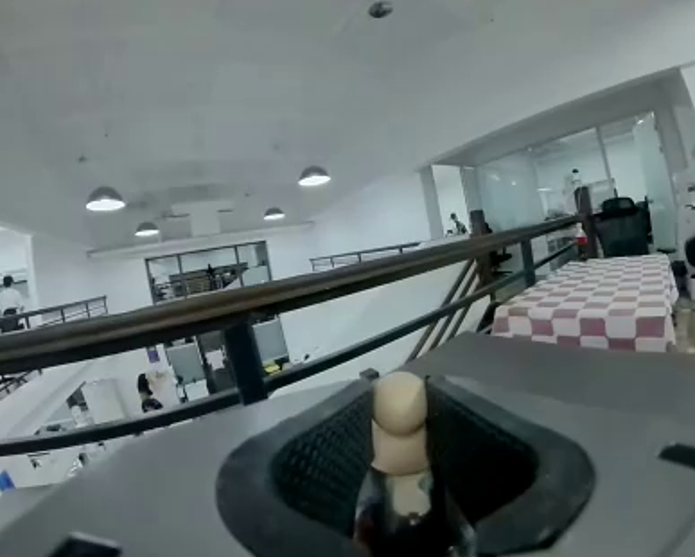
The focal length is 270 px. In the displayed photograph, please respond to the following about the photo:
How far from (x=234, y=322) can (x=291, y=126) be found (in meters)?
4.486

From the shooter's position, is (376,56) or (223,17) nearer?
(223,17)

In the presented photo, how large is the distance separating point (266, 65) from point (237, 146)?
1928 mm

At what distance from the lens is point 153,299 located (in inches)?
226.77

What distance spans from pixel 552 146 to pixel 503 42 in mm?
2147

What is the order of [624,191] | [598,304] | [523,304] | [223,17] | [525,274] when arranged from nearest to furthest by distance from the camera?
[598,304], [523,304], [525,274], [223,17], [624,191]

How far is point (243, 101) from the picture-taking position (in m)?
3.330

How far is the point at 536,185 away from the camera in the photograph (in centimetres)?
374.1

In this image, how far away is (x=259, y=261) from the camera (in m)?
6.426

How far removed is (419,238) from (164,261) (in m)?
5.724

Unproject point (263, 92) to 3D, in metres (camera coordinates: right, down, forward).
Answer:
(-1.260, -2.520, 3.234)

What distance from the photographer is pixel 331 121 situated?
4.189 meters

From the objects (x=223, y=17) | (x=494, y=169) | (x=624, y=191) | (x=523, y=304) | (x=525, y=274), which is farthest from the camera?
(x=494, y=169)

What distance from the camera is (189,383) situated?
6736 millimetres

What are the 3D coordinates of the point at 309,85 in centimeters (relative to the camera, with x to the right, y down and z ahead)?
(-61.2, -265.6, 324.4)

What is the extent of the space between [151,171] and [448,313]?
569.9cm

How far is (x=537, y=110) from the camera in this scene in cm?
214.5

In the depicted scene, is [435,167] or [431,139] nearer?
[431,139]

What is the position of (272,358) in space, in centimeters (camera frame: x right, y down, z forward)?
(-214.8, 227.2, 771.1)

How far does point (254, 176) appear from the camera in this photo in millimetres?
5652

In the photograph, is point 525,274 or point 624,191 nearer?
point 525,274

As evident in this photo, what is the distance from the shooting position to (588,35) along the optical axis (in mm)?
1352

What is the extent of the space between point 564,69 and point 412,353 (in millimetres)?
3463
